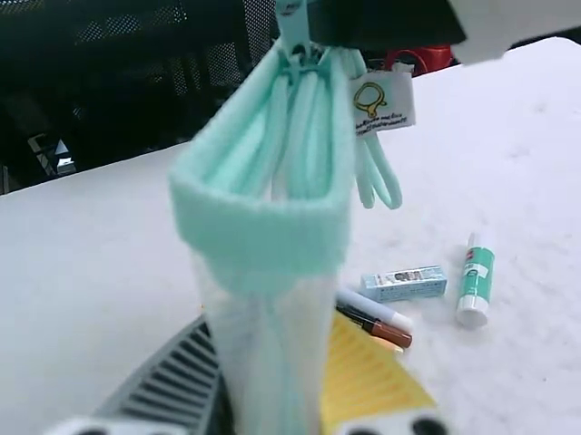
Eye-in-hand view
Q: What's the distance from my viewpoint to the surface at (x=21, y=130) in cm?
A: Around 132 cm.
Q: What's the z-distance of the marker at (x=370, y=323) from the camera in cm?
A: 27 cm.
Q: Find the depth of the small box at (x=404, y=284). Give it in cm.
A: I'd say 29 cm.
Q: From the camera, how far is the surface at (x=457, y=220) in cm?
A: I'd say 35 cm.
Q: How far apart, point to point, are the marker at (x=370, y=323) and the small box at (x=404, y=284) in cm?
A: Roughly 4 cm.
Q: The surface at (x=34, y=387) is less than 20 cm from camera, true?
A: no
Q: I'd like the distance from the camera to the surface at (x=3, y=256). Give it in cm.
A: I'd estimate 36 cm.
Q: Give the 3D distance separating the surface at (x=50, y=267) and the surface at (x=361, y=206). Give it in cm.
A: Straight line: 27 cm.
